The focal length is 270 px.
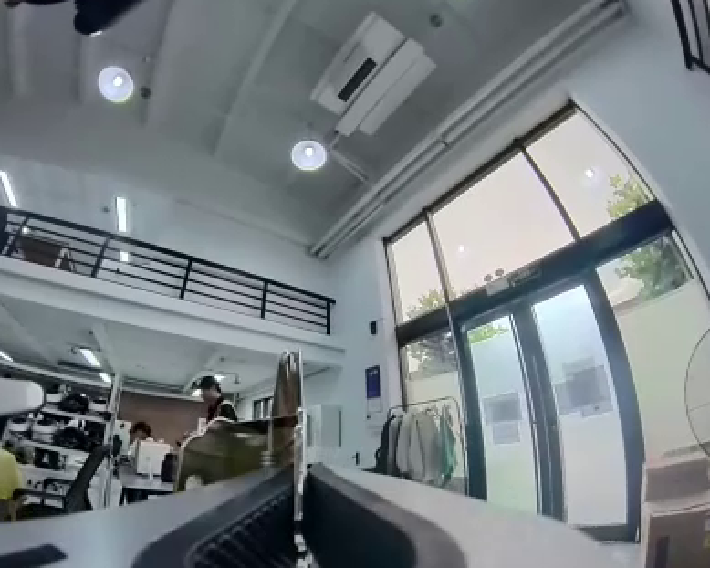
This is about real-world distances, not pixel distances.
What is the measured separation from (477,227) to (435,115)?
2051mm

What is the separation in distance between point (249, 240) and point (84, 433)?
3.883m

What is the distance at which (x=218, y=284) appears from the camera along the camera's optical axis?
387.3cm

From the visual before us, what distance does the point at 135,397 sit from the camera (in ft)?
17.636

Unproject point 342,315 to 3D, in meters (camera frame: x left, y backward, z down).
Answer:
(0.218, -4.809, 0.542)

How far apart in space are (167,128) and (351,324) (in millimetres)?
4954

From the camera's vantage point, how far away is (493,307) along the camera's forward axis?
9.849ft

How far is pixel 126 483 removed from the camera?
1.065 metres

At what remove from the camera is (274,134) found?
4.513 meters

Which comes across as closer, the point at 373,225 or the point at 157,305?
the point at 157,305

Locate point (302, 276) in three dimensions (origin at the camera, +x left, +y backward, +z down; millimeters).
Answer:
(972, -5030, -148)

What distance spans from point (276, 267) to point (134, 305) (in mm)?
2487

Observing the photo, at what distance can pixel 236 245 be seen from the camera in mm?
4449

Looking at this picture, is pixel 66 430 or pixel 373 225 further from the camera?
pixel 373 225

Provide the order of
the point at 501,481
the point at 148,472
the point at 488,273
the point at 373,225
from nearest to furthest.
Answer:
1. the point at 148,472
2. the point at 501,481
3. the point at 488,273
4. the point at 373,225

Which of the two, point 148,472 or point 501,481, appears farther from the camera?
point 501,481

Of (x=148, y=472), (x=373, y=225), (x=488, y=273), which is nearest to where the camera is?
(x=148, y=472)

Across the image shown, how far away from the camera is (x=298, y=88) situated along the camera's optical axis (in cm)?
393.3

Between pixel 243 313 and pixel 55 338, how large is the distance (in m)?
3.886

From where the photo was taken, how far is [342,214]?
563.1cm

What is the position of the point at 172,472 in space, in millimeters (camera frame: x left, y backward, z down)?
(1293, -1402, 1343)

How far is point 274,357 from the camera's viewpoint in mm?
3976

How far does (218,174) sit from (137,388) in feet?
19.153
